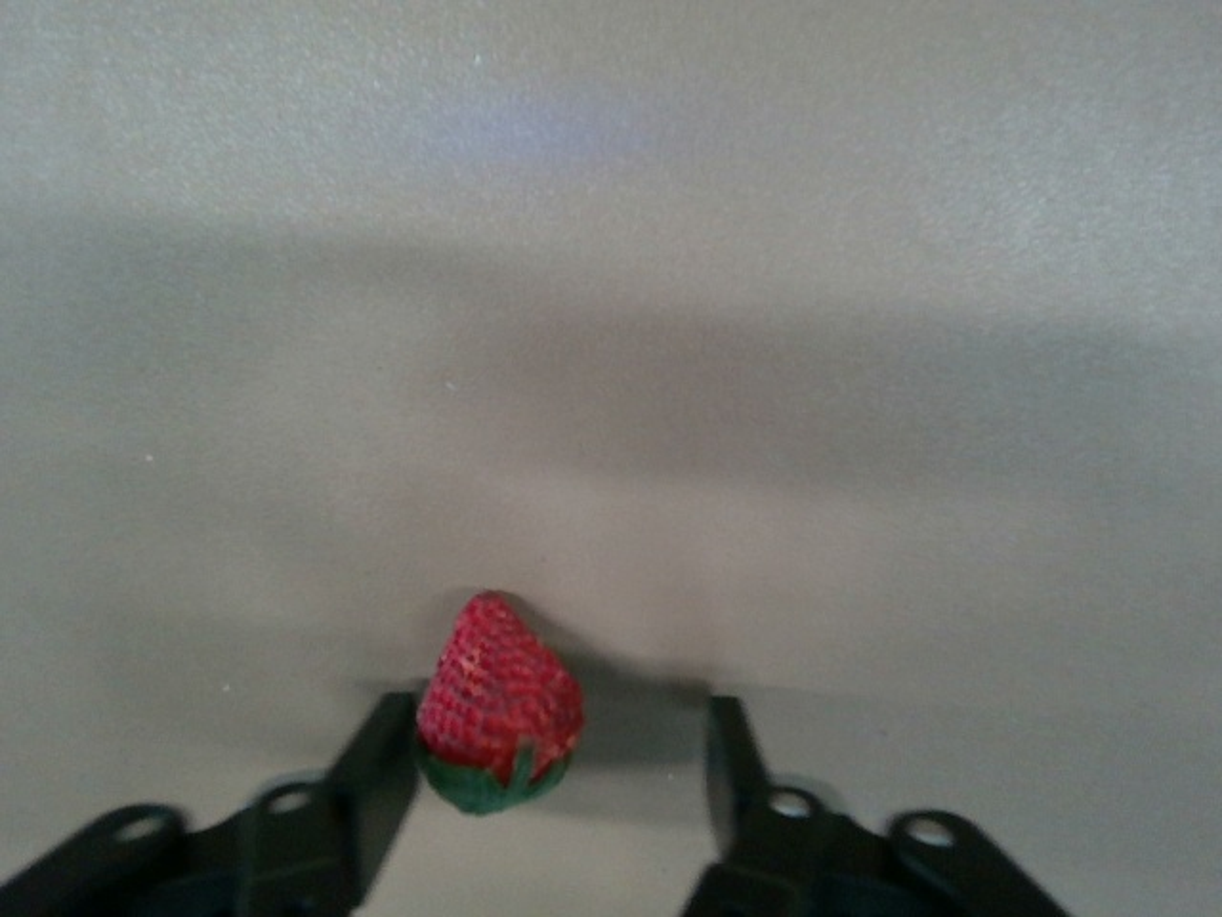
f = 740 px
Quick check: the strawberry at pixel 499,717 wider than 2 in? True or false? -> False.
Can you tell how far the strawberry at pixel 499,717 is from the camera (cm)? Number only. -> 13.0
